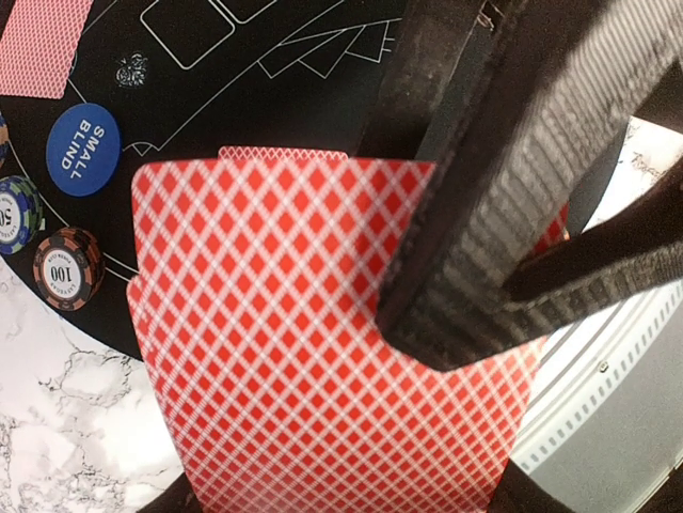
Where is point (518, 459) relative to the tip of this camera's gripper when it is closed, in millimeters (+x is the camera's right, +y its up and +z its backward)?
(147, -116, -165)

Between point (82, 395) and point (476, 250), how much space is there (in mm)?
255

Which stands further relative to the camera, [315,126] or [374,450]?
[315,126]

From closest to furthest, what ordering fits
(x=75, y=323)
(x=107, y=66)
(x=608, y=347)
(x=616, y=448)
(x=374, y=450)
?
(x=374, y=450)
(x=107, y=66)
(x=75, y=323)
(x=608, y=347)
(x=616, y=448)

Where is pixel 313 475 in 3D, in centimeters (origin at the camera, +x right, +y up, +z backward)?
(-0.7, -3.9, -5.9)

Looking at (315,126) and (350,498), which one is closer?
(350,498)

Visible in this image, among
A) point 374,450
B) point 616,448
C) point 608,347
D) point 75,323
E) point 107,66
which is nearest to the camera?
point 374,450

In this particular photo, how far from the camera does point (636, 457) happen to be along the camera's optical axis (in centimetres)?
31.9

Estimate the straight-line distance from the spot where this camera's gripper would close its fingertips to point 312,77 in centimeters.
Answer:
15.9

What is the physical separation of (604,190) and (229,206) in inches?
9.79

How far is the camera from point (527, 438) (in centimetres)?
25.3

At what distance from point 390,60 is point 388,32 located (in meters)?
0.123

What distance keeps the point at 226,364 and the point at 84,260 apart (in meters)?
0.146

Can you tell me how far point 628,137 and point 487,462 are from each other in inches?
10.14

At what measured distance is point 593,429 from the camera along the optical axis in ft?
0.892

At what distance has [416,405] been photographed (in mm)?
56

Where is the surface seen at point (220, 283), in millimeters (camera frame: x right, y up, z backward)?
(-18, -3, -49)

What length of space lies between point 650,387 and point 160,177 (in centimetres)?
44.8

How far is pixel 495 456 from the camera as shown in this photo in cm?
6.1

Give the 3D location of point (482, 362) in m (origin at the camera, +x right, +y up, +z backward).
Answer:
(0.022, -0.016, -0.055)

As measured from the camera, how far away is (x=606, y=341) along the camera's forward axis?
24.1 centimetres

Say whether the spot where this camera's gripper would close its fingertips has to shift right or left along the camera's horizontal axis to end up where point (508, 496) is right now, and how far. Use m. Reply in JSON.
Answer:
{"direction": "right", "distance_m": 0.030}

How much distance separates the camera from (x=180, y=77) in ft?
0.484

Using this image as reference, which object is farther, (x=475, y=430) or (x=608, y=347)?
(x=608, y=347)

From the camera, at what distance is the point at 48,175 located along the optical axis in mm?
145

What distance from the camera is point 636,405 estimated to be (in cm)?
28.1

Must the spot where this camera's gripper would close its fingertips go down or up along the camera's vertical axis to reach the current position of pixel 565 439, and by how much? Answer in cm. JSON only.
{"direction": "down", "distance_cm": 11.0}
